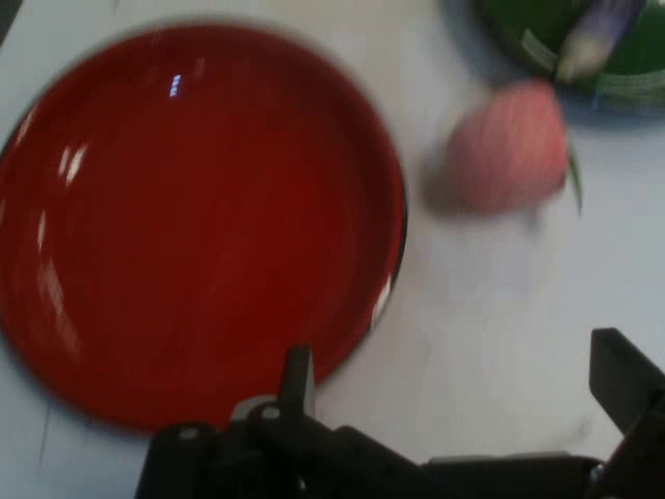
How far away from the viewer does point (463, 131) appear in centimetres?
36.2

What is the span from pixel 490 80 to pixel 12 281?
0.324 meters

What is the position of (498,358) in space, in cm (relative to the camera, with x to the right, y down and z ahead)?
(9.8, 6.5, 37.4)

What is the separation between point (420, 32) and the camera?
0.433 metres

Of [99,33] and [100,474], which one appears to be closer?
[100,474]

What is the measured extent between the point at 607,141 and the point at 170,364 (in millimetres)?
308

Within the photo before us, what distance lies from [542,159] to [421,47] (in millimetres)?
132

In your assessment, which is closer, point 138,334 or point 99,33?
point 138,334

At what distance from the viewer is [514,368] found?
1.221 ft

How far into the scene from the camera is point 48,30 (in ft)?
1.403

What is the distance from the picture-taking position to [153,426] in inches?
13.42

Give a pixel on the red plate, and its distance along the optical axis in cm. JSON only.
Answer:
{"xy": [198, 218], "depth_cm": 38.8}

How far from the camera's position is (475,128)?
35.7 centimetres

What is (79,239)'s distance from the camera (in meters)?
0.382

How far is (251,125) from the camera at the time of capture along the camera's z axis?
405mm

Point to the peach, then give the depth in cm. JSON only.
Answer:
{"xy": [508, 146], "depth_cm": 34.8}

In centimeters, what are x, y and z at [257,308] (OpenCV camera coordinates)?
(-4.5, 3.5, 37.3)

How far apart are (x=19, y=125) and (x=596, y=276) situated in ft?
1.192
